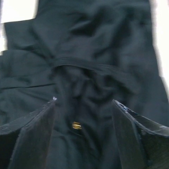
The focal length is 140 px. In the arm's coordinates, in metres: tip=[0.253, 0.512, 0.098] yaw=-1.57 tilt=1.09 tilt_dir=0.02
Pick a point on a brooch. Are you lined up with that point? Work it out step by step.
Brooch: at (77, 124)
Spot straight below the gripper: (85, 107)
Gap right in the picture ≈ -0.013 m
Gap up in the picture ≈ -0.025 m
Picture right, in the arm's axes = (cos(yaw), sin(yaw)) = (cos(-1.57), sin(-1.57)) = (0.001, -1.000)
Picture up, in the arm's axes = (-sin(yaw), cos(yaw)) = (1.000, 0.001)
Move = gap right * picture right + gap up * picture up = -0.013 * (0.001, -1.000) + (-0.025) * (1.000, 0.001) = (-0.025, 0.013) m
Goal = tip + move = (0.253, 0.512) + (-0.025, 0.013) = (0.228, 0.525) m
Distance to move = sqrt((-0.025)^2 + 0.013^2) = 0.028 m
Lined up (within 0.02 m)? 0.028 >= 0.02, so no
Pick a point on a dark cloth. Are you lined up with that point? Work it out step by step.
Dark cloth: at (88, 63)
Spot straight below the gripper: (85, 107)
Gap right in the picture ≈ 0.006 m
Gap up in the picture ≈ 0.061 m
Picture right, in the arm's axes = (cos(yaw), sin(yaw)) = (cos(-1.57), sin(-1.57)) = (0.001, -1.000)
Picture up, in the arm's axes = (-sin(yaw), cos(yaw)) = (1.000, 0.001)
Move = gap right * picture right + gap up * picture up = 0.006 * (0.001, -1.000) + 0.061 * (1.000, 0.001) = (0.061, -0.006) m
Goal = tip + move = (0.253, 0.512) + (0.061, -0.006) = (0.314, 0.506) m
Distance to move = sqrt(0.061^2 + (-0.006)^2) = 0.061 m
Lined up (within 0.02 m)? 0.061 >= 0.02, so no
